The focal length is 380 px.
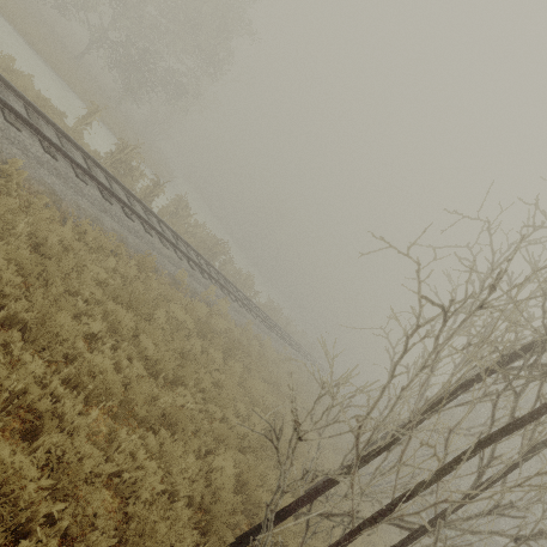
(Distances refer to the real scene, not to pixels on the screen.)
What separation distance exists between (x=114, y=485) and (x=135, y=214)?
919cm

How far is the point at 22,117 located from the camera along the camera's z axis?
337 inches

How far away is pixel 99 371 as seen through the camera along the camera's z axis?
18.5ft

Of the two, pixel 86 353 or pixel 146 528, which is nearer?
pixel 146 528

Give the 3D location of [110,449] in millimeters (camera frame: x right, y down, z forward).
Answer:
(-2152, 2323, 4785)

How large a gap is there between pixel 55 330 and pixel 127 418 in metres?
1.82

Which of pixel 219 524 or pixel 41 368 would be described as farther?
pixel 219 524

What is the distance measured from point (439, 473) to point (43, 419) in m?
4.54

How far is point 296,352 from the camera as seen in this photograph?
94.2 feet

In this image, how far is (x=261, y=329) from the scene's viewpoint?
21.5m

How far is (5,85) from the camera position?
30.4 feet

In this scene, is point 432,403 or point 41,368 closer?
point 41,368

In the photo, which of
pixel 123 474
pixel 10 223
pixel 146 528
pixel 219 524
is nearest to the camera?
pixel 146 528

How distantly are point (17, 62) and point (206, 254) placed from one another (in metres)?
12.1

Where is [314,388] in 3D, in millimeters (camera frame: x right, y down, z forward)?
(2727, 8073, 26305)

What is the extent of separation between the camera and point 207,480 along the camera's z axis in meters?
6.47

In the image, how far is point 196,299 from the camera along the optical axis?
1351 cm

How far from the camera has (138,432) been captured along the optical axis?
17.9ft

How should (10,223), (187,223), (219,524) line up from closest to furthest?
(219,524) → (10,223) → (187,223)

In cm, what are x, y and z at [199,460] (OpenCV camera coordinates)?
(-128, 320, 627)

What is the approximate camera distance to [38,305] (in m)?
5.23

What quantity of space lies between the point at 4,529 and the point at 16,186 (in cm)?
591

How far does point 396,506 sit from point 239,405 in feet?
20.3
